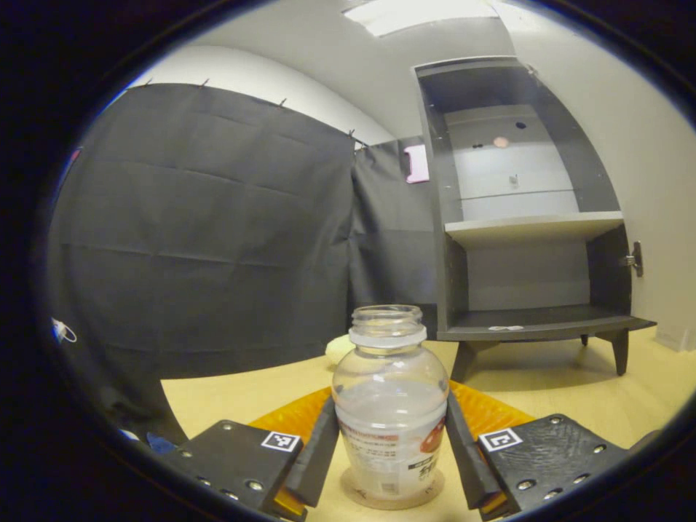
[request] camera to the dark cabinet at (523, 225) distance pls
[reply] I'd say 31 centimetres.
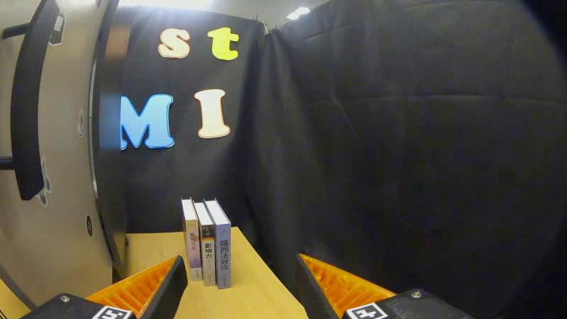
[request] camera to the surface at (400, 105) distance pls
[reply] I'd say 69 centimetres.
